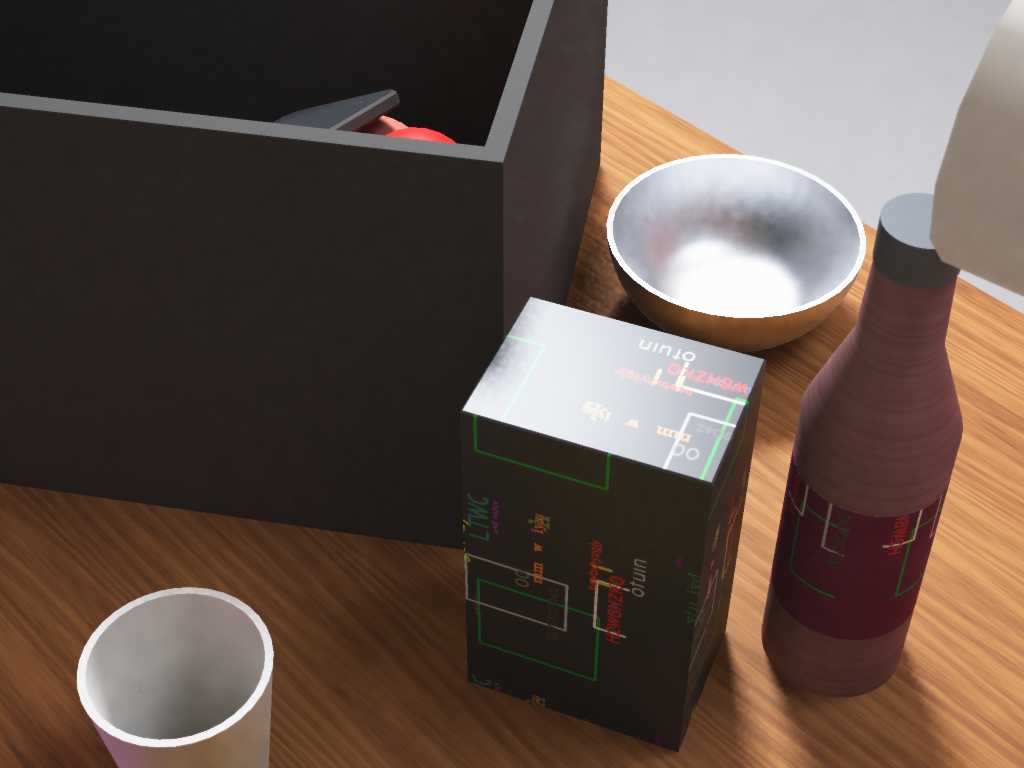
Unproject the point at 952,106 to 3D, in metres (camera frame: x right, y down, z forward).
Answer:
(0.571, -0.360, 2.126)

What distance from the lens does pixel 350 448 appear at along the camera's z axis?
0.711 m

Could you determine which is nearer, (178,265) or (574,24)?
(178,265)

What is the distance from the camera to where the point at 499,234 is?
0.613 meters

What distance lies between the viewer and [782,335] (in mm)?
797

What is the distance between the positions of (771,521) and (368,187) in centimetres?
26.6

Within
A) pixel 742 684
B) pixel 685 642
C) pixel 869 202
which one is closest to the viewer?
pixel 685 642

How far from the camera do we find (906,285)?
550 millimetres

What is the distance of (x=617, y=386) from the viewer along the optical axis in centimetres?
58.8

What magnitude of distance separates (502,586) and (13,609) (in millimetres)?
231

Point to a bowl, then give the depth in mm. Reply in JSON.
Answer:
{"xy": [734, 249], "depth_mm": 884}

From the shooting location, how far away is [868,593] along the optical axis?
25.16 inches

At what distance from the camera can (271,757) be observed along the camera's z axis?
0.667 m

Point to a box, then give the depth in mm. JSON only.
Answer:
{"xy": [604, 516], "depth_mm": 587}

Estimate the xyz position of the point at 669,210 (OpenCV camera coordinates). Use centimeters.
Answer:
(8.4, -9.3, 87.6)

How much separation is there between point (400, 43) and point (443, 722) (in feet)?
1.328

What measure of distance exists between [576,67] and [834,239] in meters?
0.173

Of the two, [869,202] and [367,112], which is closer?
[367,112]

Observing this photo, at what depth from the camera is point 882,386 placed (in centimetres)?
57.8
